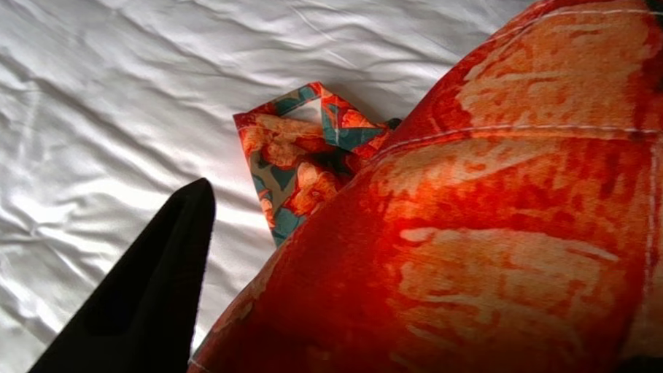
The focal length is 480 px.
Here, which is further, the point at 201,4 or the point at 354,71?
the point at 201,4

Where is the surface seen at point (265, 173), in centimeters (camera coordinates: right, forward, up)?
(-6.0, 43.1, 1.1)

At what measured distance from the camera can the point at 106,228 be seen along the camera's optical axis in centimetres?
44.9

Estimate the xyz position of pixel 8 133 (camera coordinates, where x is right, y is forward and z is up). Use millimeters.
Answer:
(-349, 517, 57)

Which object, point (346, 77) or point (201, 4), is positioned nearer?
point (346, 77)

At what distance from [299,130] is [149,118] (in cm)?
16.9

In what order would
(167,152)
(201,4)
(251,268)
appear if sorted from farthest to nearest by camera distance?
(201,4) → (167,152) → (251,268)

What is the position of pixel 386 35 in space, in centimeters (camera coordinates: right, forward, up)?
(6.2, 54.1, 16.8)

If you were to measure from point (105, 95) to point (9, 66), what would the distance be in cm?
14.4

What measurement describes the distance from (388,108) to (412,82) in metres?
0.042

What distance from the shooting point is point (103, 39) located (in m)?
0.586

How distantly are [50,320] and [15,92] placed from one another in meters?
0.293

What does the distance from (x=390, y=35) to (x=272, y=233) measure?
27.0 centimetres

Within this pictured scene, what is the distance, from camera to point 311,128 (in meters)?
0.471

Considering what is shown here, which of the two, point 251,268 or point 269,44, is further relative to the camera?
point 269,44

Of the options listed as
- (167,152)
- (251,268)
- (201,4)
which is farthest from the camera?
(201,4)

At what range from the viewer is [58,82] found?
55.6 centimetres

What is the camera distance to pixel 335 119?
455 mm

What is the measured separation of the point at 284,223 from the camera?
0.414 meters

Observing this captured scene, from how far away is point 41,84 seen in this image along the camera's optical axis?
21.89 inches

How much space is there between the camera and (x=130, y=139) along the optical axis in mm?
500

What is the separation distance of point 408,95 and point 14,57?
476mm

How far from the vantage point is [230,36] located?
568mm
